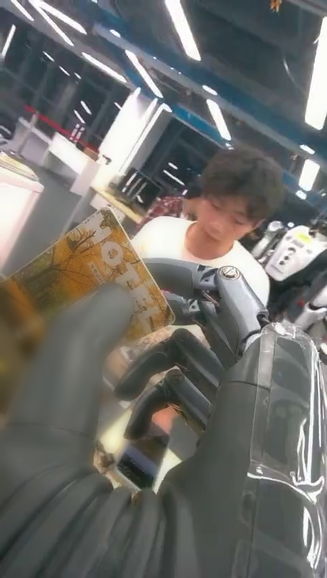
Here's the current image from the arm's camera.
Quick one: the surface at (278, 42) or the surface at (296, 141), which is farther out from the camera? The surface at (296, 141) is deeper.
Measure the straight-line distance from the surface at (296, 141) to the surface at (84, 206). Close to 7.6 ft.
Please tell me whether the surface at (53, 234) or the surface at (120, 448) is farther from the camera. The surface at (53, 234), it's more distant.
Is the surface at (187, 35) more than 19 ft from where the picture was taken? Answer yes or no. no
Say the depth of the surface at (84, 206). I'd estimate 9.2 ft.
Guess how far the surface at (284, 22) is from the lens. The depth is 7.5 ft.
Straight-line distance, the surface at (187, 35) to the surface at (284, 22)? 3.2 ft
